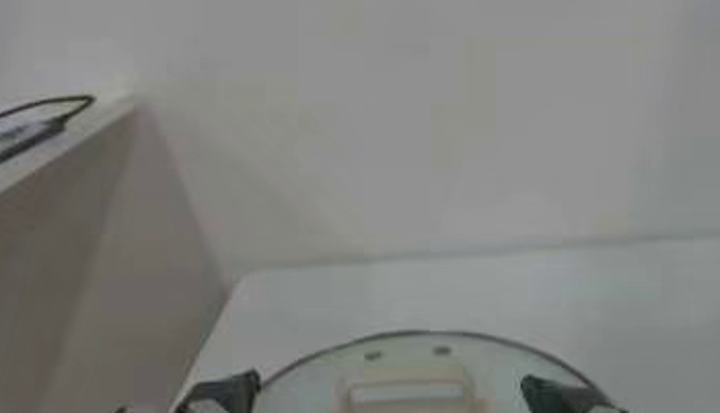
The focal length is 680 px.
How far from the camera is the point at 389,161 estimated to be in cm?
66.9

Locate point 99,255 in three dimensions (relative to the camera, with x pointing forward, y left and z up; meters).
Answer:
(0.744, 0.286, -0.054)

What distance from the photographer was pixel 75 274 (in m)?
0.756

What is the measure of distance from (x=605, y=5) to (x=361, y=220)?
1.000ft

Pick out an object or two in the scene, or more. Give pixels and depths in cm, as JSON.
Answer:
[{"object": "cover", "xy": [404, 391], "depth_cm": 41.7}]

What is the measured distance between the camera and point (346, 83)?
0.647m

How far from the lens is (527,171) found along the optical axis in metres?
0.655

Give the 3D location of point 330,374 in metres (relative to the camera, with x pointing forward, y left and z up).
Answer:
(0.523, 0.023, -0.131)

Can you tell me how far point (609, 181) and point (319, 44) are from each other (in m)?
0.306

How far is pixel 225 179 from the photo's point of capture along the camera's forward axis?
0.697 meters

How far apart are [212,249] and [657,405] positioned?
1.513 ft

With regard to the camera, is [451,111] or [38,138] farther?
[451,111]

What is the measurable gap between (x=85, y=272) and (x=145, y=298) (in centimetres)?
7.2

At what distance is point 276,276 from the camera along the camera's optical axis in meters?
0.697

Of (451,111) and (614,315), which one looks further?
(451,111)

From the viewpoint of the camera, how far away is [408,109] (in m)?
0.649

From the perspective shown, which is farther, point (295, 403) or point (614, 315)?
point (614, 315)

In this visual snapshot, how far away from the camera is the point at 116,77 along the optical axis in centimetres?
67.3
